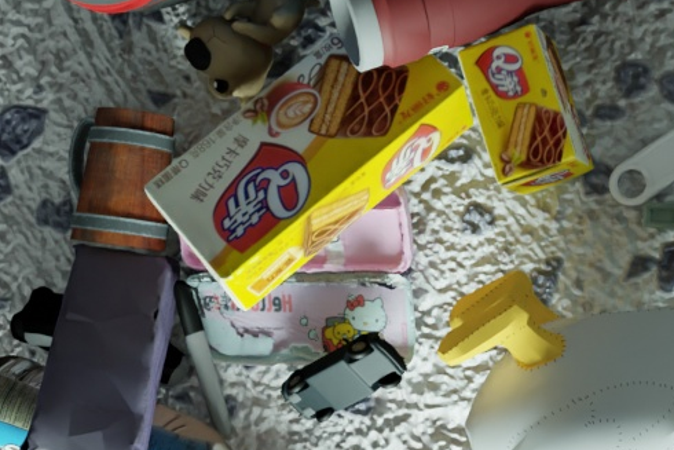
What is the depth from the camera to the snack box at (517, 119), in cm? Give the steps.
Edges: (498, 34), (551, 186)
Real size across the line of sight ~ 11.7 cm
Size in pixels = sqrt((551 - 498)**2 + (186 - 34)**2) = 161 px
Focal length ~ 1260 px
Distance = focal length * real size / size in pixels = 1260 * 11.7 / 161 = 91.6 cm
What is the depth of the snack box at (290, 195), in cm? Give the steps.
Edges: (194, 253), (439, 60)
Real size across the line of sight ~ 23.5 cm
Size in pixels = sqrt((439 - 194)**2 + (253 - 60)**2) = 312 px
Distance = focal length * real size / size in pixels = 1260 * 23.5 / 312 = 94.9 cm
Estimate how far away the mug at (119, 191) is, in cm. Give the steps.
Edges: (122, 108), (122, 251)
Real size across the line of sight ~ 12.1 cm
Size in pixels = 251 - 108 = 143 px
Distance = focal length * real size / size in pixels = 1260 * 12.1 / 143 = 106.6 cm
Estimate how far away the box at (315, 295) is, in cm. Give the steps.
Edges: (181, 254), (413, 254)
Real size across the line of sight ~ 18.6 cm
Size in pixels = 413 - 181 = 232 px
Distance = focal length * real size / size in pixels = 1260 * 18.6 / 232 = 101.0 cm
